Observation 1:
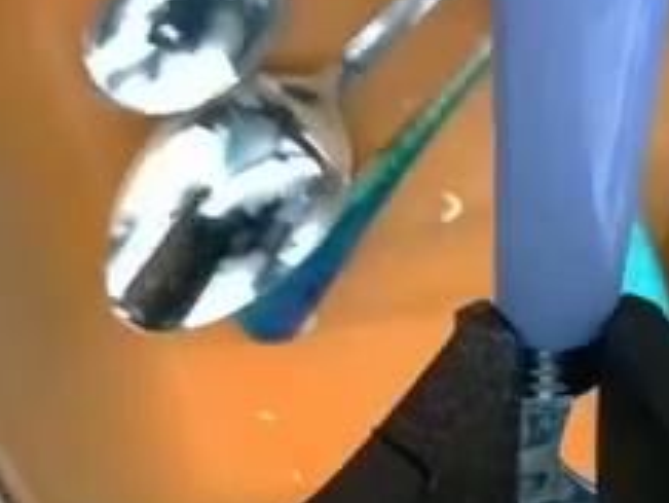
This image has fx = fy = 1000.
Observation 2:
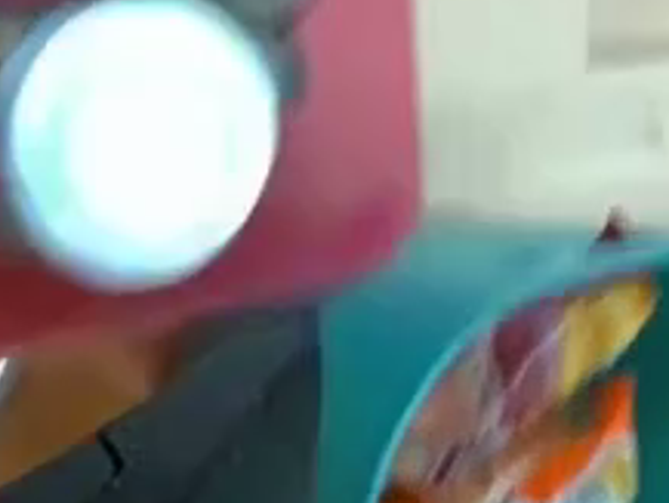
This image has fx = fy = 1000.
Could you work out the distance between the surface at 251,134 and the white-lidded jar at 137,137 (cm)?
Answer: 2.1cm
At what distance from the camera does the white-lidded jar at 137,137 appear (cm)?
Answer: 16.3cm
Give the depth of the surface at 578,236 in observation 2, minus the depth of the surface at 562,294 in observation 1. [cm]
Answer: 15.8cm
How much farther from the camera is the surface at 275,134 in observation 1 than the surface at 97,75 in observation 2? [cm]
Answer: 4.4cm
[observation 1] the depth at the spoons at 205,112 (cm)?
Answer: 20.2cm
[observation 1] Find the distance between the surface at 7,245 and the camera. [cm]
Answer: 20.5cm
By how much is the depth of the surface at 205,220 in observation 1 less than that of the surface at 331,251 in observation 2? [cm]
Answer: 4.7cm
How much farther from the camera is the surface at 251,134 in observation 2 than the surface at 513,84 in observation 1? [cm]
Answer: 8.8cm
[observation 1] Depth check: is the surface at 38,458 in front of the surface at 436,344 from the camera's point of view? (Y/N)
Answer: Y
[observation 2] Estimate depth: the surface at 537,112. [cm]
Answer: 36.4cm
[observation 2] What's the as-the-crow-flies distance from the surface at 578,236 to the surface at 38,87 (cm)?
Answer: 14.9cm
